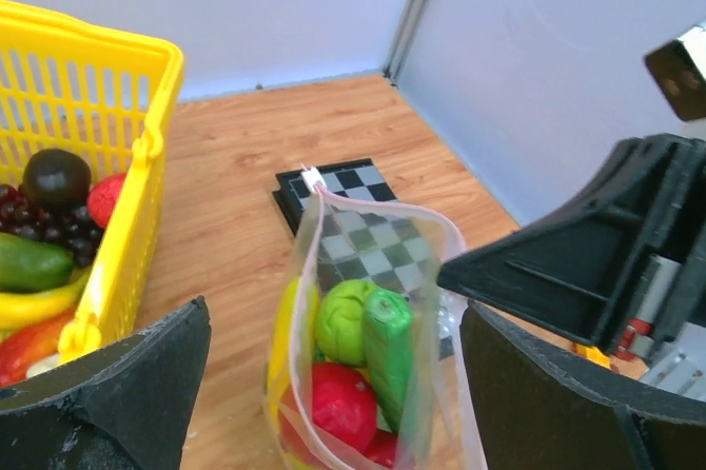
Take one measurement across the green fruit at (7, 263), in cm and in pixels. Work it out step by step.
Physical size ≈ 5.6 cm
Edges: (1, 290), (14, 236)
Size in pixels = √((14 - 1)² + (290 - 236)²) = 56 px
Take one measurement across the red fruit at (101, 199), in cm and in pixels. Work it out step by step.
Physical size ≈ 5.1 cm
Edges: (93, 221), (111, 176)
Size in pixels = √((111 - 93)² + (221 - 176)²) = 48 px
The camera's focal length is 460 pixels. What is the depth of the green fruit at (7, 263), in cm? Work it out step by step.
Distance = focal length × physical size / size in pixels = 460 × 5.6 / 56 = 46.0 cm
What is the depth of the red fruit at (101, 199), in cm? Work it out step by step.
Distance = focal length × physical size / size in pixels = 460 × 5.1 / 48 = 48.9 cm
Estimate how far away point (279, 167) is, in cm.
70.0
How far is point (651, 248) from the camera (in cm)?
19.6
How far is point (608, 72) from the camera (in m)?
0.63
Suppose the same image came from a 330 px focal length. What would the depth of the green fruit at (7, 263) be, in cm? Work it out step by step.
Distance = focal length × physical size / size in pixels = 330 × 5.6 / 56 = 33.0 cm
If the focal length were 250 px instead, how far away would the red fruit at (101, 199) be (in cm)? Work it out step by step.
Distance = focal length × physical size / size in pixels = 250 × 5.1 / 48 = 26.6 cm
